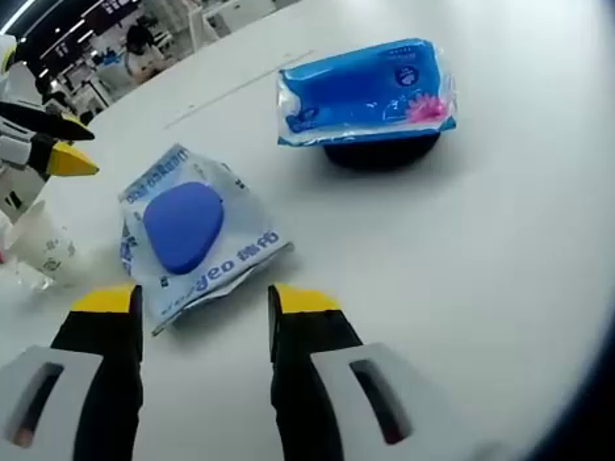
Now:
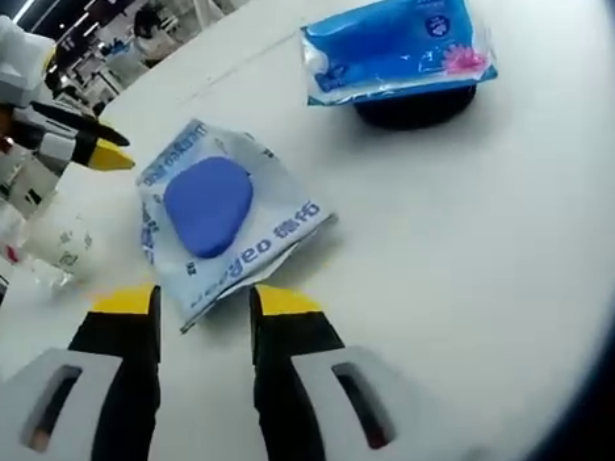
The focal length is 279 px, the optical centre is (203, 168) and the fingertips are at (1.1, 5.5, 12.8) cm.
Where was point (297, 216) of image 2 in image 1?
[259, 242]
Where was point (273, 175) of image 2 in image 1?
[243, 204]
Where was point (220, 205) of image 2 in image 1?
[193, 226]
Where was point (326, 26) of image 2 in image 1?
[302, 72]
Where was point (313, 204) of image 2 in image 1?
[273, 232]
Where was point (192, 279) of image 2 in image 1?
[164, 290]
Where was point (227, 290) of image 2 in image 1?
[193, 302]
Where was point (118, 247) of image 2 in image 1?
[100, 257]
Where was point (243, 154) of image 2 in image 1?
[219, 182]
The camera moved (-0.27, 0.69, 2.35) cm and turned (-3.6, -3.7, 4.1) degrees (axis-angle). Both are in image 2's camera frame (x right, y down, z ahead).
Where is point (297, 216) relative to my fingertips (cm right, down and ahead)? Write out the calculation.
In image 1: (259, 242)
Lens distortion: too large to triangulate
Depth: about 14.6 cm
Right of the camera: about 5.2 cm
Down from the camera: about 2.6 cm
From the fingertips = (right, down, depth) - fingertips = (5.2, 2.6, 14.6) - (1.1, 5.5, 12.8) = (4.1, -2.9, 1.8) cm
Would closing now pinch that exact spot? no
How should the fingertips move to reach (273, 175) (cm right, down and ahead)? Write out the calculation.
In image 1: (243, 204)
Lens distortion: too large to triangulate
Depth: about 18.8 cm
Right of the camera: about 4.9 cm
Down from the camera: about 0.5 cm
From the fingertips = (right, down, depth) - fingertips = (4.9, 0.5, 18.8) - (1.1, 5.5, 12.8) = (3.8, -5.0, 6.0) cm
Would closing now pinch that exact spot? no
